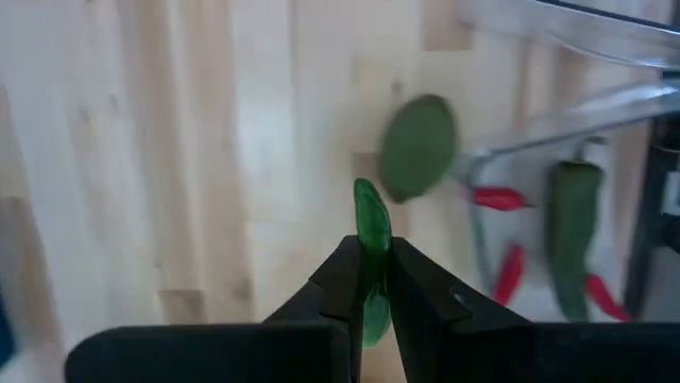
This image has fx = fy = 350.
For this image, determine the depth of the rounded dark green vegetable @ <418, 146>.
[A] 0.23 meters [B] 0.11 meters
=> A
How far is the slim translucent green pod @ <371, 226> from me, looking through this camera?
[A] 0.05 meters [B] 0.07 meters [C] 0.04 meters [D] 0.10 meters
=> D
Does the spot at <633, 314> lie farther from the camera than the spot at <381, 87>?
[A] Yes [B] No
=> A
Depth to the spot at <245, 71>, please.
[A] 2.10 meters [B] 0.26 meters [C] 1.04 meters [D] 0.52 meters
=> B
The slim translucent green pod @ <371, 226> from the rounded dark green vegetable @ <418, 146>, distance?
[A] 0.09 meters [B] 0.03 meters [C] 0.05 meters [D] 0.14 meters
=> D
